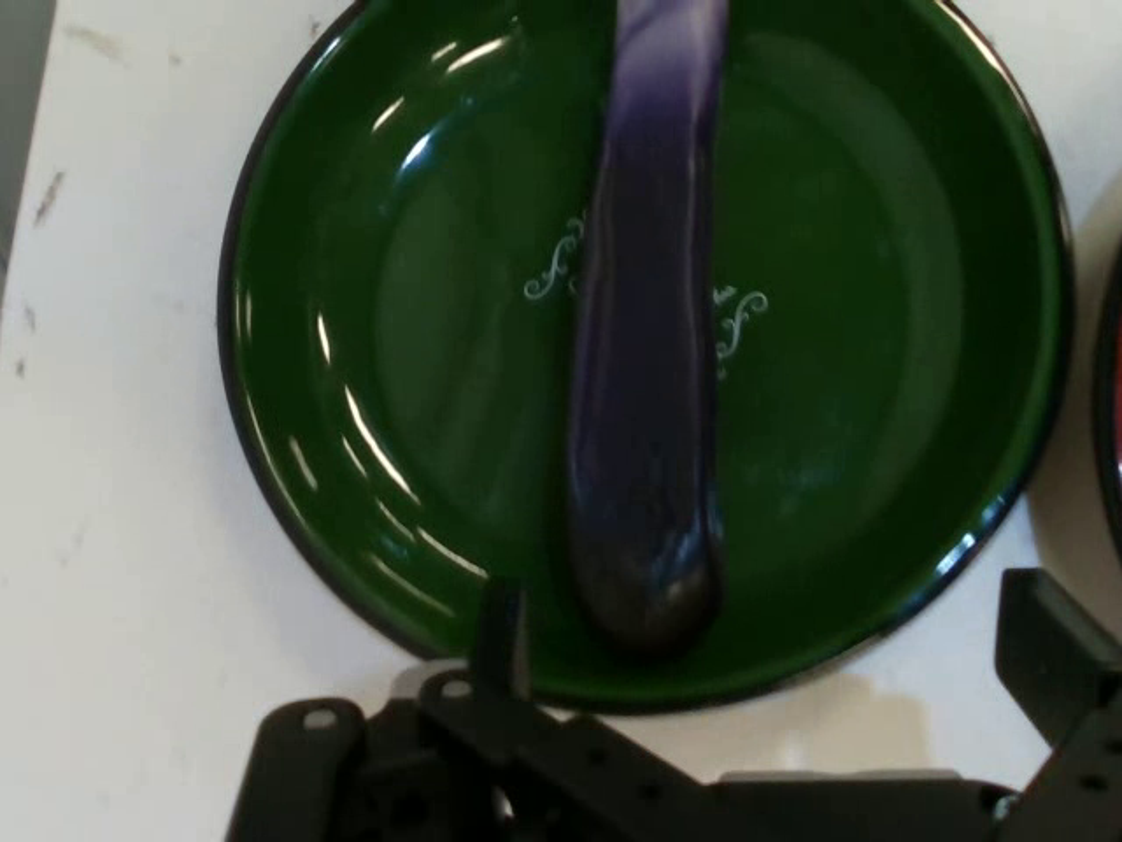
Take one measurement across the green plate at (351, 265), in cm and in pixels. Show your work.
Physical span ≈ 22.0 cm
Edges: (221, 356), (1061, 356)
Span in pixels = 1061 − 221 = 840 px
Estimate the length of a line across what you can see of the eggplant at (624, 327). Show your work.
Physical span ≈ 3.5 cm
Edges: (575, 327), (711, 328)
Span in pixels = √((711 − 575)² + (328 − 327)²) = 136 px
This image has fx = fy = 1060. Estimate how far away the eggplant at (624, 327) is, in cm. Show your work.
Distance = focal length × physical span / span in pixels = 1060 × 3.5 / 136 = 27.3 cm
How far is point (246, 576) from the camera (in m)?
0.31
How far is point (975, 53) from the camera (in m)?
0.28
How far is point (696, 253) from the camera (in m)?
0.27
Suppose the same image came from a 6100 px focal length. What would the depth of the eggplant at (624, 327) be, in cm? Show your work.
Distance = focal length × physical span / span in pixels = 6100 × 3.5 / 136 = 157.0 cm
